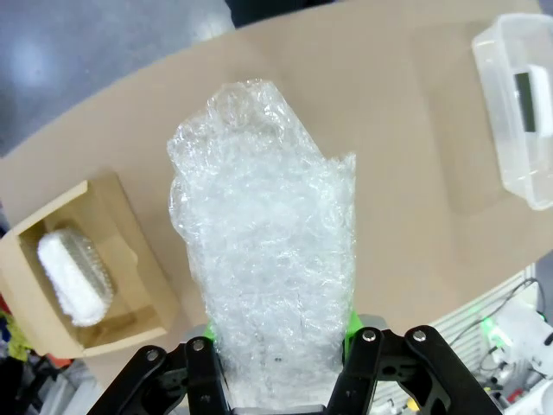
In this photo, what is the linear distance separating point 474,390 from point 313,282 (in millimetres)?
69

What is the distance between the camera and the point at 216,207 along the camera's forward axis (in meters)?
0.11

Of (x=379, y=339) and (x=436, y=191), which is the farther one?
(x=436, y=191)

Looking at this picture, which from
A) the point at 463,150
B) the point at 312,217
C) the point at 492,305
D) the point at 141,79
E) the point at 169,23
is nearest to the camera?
the point at 312,217

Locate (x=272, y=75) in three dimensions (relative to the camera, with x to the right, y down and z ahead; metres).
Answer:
(-0.011, -0.200, 0.428)

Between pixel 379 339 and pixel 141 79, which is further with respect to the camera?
pixel 141 79

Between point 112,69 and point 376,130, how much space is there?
4.308 feet

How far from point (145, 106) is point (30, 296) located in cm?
37.0

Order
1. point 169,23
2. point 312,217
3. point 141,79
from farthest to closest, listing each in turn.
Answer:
point 169,23
point 141,79
point 312,217

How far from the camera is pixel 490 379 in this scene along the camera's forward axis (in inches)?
30.48

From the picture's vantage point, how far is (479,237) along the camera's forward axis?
0.51m

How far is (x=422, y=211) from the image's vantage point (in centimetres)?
49.2

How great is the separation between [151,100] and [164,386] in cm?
42.5

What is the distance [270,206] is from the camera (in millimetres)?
103

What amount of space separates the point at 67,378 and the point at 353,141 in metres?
2.18

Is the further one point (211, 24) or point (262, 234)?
point (211, 24)

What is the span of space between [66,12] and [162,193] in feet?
4.97

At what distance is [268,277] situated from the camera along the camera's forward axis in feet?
0.36

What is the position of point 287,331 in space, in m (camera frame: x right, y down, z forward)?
(0.003, 0.045, 0.114)

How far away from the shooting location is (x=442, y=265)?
1.703 feet

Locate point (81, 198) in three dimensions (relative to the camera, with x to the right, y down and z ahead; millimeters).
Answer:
(-325, -25, 444)

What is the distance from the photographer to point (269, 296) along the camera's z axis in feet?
0.36

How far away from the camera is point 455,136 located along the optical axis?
465 millimetres
